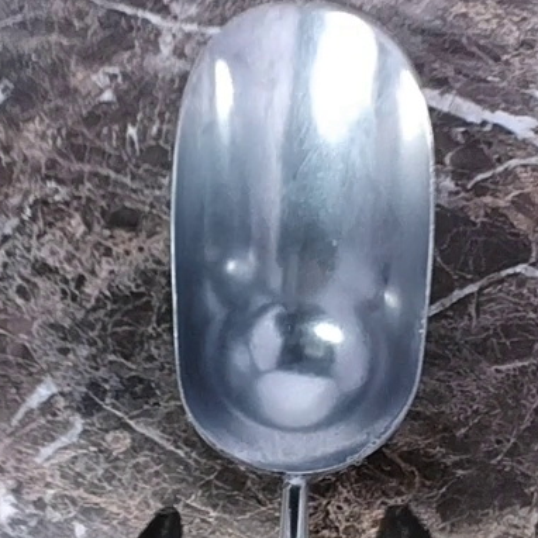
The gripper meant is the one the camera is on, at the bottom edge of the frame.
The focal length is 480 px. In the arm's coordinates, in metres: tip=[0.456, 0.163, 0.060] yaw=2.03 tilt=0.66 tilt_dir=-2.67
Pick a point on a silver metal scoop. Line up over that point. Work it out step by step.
Silver metal scoop: at (302, 175)
Spot straight below the gripper: (285, 489)
Gap right in the picture ≈ 0.004 m
Gap up in the picture ≈ 0.074 m
Picture right, in the arm's axes = (cos(yaw), sin(yaw)) = (cos(2.03), sin(2.03)) = (-0.443, 0.896)
Picture up, in the arm's axes = (-sin(yaw), cos(yaw)) = (-0.896, -0.443)
Move = gap right × picture right + gap up × picture up = 0.004 × (-0.443, 0.896) + 0.074 × (-0.896, -0.443) = (-0.068, -0.029) m
Target = tip + move = (0.456, 0.163) + (-0.068, -0.029) = (0.388, 0.134) m
Length of the move = √((-0.068)² + (-0.029)²) = 0.074 m
Lined up before moving (within 0.02 m)? 0.074 ≥ 0.02, so no
